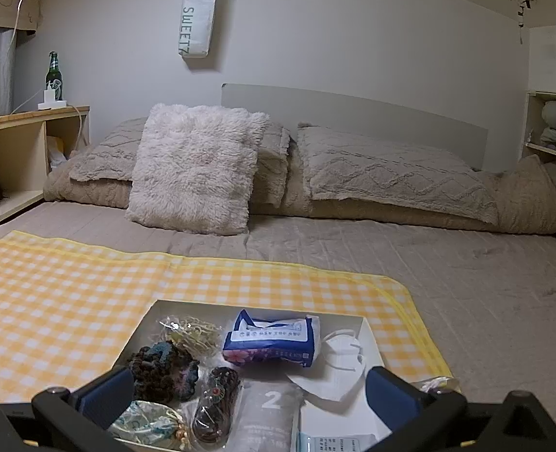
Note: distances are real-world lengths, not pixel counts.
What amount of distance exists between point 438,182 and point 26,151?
55.12 inches

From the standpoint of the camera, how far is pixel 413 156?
1217 mm

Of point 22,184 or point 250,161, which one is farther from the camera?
point 22,184

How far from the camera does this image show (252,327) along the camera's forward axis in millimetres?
472

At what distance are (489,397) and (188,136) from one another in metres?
0.907

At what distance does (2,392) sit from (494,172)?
72.12 inches

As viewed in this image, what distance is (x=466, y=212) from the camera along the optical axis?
1107 mm

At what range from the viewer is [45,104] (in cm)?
107.8

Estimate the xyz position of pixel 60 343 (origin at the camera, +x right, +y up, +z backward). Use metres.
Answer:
(-0.326, -0.166, -0.450)

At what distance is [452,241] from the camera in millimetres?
1021

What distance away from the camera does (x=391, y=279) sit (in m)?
0.742

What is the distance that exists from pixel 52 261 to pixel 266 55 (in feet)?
3.483

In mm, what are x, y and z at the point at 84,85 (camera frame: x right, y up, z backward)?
(-786, 622, -1281)

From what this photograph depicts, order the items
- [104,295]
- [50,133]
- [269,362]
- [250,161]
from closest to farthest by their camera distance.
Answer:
[269,362], [104,295], [250,161], [50,133]

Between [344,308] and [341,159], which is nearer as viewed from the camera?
[344,308]

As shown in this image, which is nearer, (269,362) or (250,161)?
(269,362)

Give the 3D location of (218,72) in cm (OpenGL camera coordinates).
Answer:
(-22.2, 60.6, -131.2)

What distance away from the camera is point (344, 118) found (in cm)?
138.7

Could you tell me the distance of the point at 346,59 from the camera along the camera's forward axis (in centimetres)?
131.2

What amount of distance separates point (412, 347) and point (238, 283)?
339 mm

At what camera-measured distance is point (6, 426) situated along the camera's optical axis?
5.3 centimetres

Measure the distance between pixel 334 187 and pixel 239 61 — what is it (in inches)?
25.48

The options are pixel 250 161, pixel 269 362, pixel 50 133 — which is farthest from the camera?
pixel 50 133
